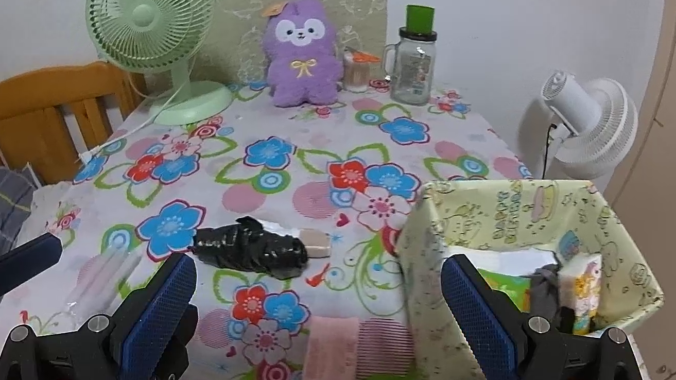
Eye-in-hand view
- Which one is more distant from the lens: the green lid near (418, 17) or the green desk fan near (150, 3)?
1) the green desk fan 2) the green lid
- 2)
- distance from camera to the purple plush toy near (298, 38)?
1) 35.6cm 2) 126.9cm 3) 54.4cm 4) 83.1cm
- 3)
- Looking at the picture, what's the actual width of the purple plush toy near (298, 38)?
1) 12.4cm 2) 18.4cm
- 1)
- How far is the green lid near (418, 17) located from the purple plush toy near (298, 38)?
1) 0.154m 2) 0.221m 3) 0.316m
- 2)
